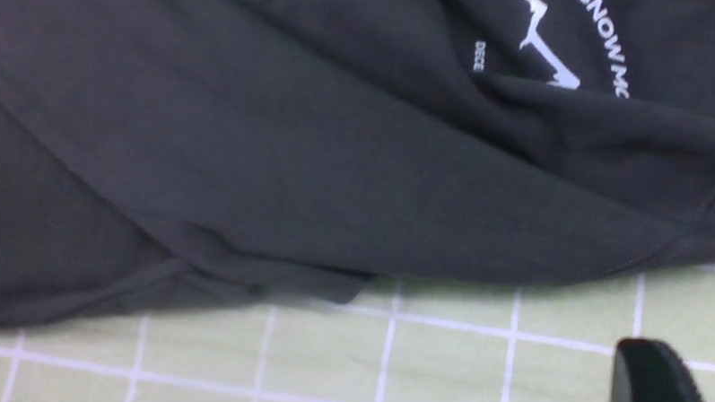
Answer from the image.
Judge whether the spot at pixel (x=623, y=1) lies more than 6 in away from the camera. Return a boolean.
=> True
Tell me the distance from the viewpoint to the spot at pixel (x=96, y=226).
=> Around 346 mm.
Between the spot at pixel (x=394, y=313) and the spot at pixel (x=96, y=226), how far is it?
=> Around 126 mm.
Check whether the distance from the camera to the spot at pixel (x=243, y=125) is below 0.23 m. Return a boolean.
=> False
